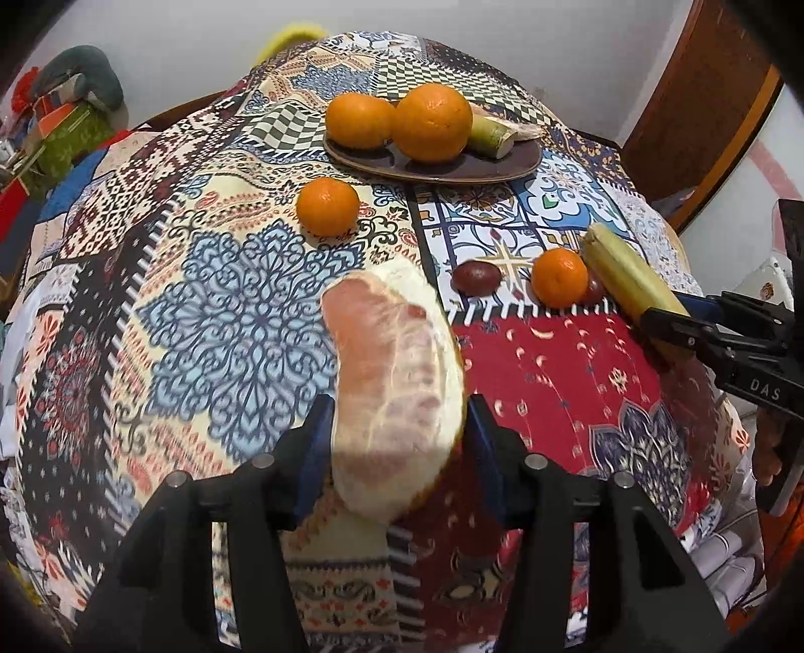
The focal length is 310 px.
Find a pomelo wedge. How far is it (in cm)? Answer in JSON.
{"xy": [400, 402], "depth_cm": 10.5}
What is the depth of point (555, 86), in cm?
121.6
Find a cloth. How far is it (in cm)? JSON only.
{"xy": [143, 379], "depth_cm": 10.6}
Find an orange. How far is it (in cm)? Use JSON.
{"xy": [431, 130], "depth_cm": 18.1}
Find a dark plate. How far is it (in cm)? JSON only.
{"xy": [386, 161], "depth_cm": 22.4}
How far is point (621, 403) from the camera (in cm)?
13.0
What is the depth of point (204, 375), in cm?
11.8
